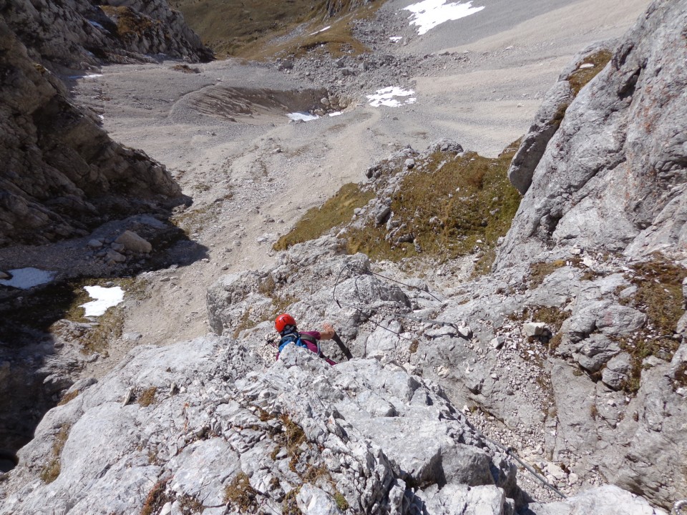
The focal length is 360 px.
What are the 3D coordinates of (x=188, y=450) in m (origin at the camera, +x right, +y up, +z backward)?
(-2.65, -3.31, -6.24)

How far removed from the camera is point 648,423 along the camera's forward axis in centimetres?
606

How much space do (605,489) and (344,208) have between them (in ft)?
71.4

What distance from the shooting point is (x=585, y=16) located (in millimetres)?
61281

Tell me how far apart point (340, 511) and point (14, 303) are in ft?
88.8

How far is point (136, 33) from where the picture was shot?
7631cm

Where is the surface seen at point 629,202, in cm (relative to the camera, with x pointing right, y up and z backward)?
(779, 151, -994)

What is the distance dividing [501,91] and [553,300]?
50.4m

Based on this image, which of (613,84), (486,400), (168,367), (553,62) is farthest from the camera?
(553,62)

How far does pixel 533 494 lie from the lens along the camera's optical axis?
662 centimetres

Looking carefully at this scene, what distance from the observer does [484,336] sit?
8.93m

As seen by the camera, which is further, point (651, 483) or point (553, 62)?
point (553, 62)

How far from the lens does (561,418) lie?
734cm

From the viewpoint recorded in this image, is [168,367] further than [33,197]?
No

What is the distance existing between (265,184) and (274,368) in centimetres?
3253

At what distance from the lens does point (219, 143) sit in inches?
1889

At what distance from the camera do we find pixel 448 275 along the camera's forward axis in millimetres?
17047

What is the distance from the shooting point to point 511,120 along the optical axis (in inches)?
1576

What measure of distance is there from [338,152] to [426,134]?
1055cm

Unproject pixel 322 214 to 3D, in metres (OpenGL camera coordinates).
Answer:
(-1.61, 3.30, -27.80)

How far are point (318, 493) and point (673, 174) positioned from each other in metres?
10.7

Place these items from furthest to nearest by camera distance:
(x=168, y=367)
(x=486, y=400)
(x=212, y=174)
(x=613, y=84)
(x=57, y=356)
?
(x=212, y=174)
(x=57, y=356)
(x=613, y=84)
(x=168, y=367)
(x=486, y=400)

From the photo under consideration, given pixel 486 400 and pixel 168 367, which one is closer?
pixel 486 400
